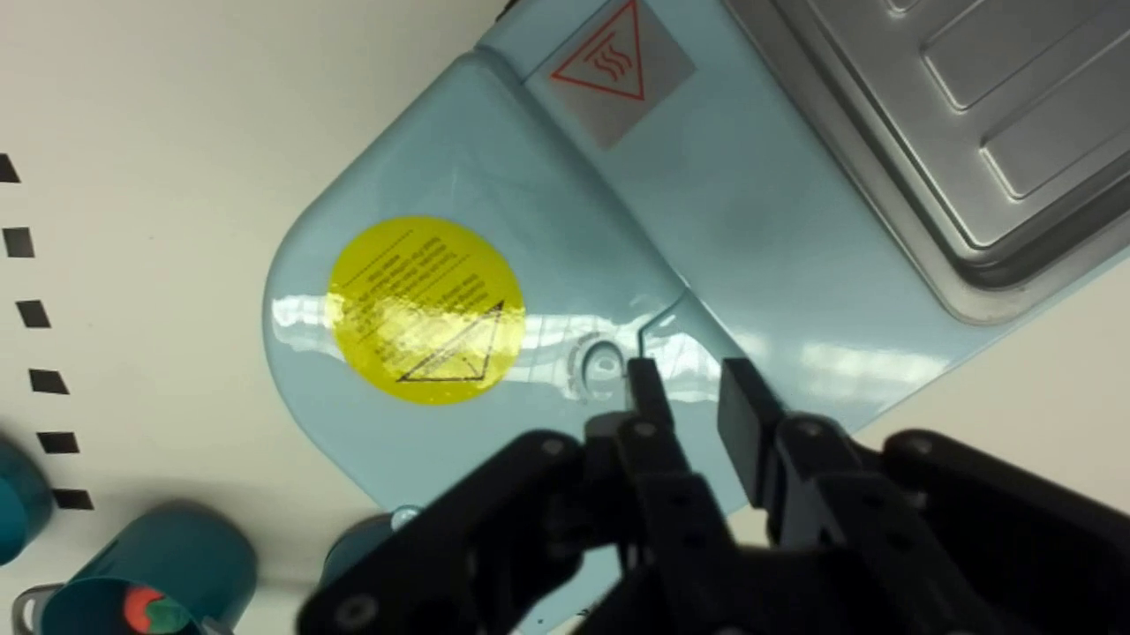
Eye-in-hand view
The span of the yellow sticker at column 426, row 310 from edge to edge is 6.5 centimeters.
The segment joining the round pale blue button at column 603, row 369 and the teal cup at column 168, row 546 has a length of 42.0 centimeters.
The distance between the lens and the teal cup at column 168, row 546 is 46.7 centimeters.
